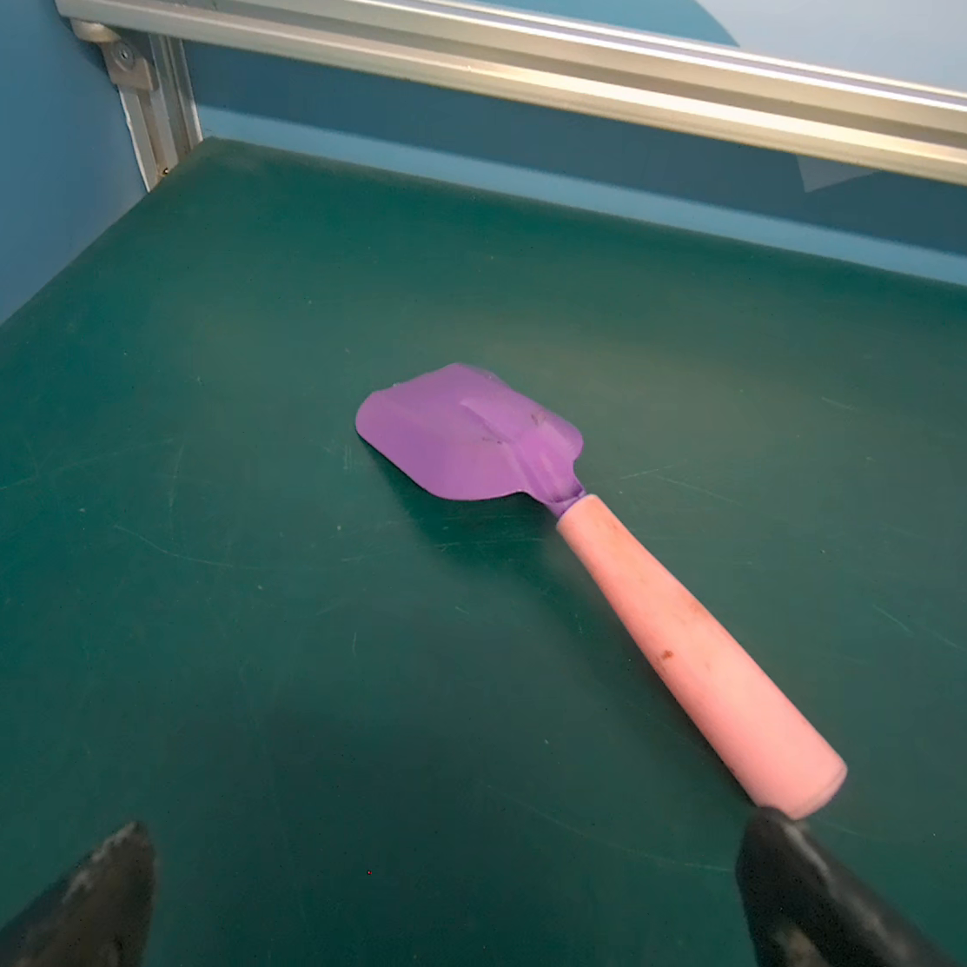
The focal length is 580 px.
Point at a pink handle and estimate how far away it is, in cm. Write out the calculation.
Position in the image: (703, 666)
Edges: (666, 683), (725, 630)
Span in pixels = sqrt((725 - 666)^2 + (683 - 630)^2) = 79 px
Actual span ≈ 2.3 cm
Depth = focal length * actual span / span in pixels = 580 * 2.3 / 79 = 16.9 cm
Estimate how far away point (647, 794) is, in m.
0.170
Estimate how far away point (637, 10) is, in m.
0.316
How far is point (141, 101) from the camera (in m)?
0.368
